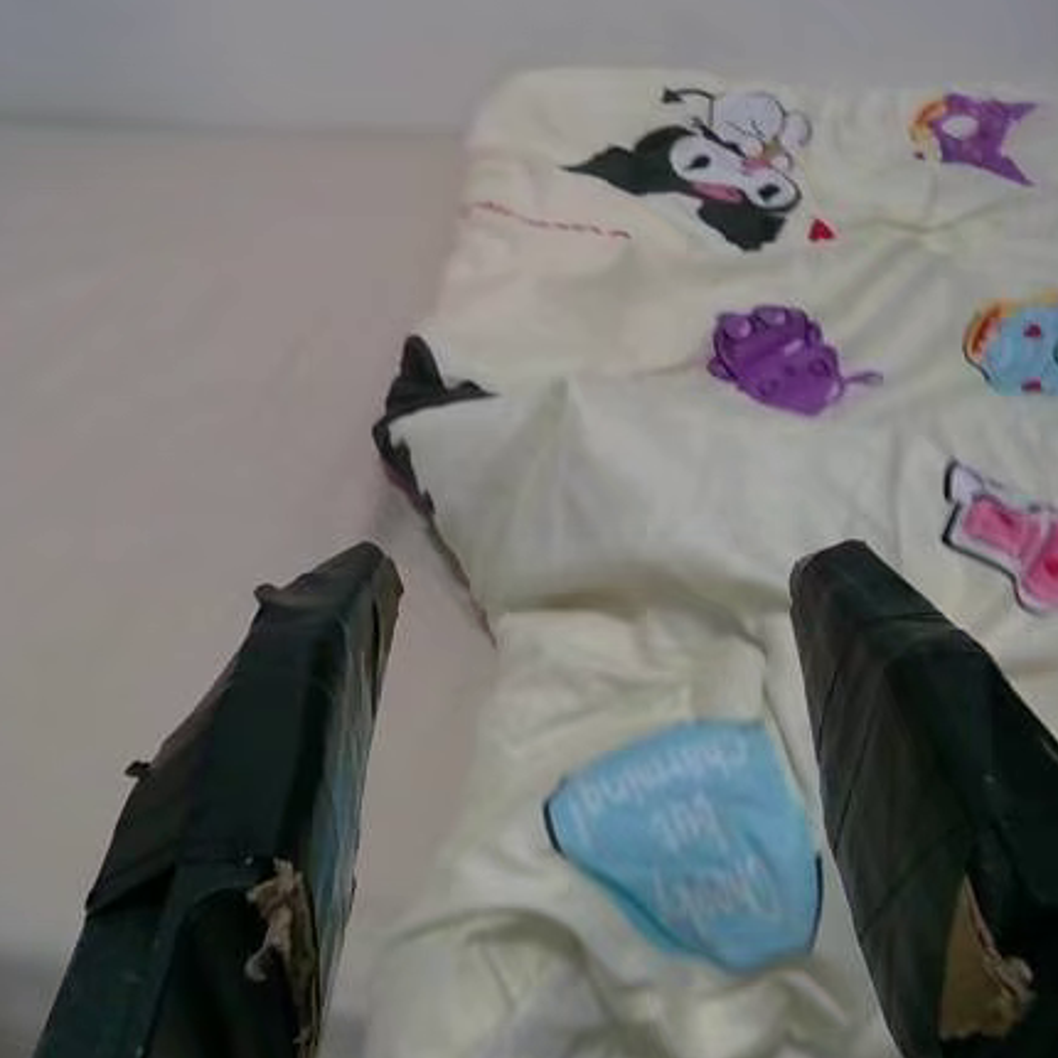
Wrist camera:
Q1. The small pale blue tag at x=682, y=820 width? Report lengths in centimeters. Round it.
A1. 6 cm or so.

